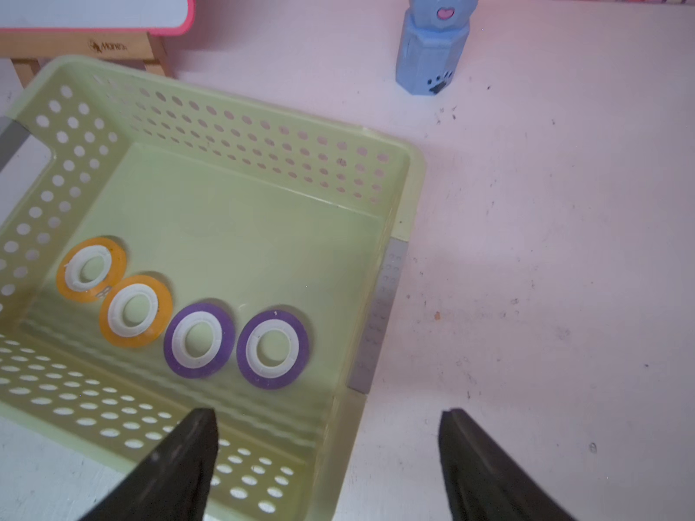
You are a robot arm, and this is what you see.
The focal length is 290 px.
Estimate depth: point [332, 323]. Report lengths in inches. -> ~9.3 in
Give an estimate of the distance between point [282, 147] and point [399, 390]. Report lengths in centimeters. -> ~20.1 cm
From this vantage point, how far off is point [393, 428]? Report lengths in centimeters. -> ~21.6 cm
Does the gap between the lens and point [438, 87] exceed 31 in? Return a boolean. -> false
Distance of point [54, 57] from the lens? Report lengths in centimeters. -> ~27.1 cm
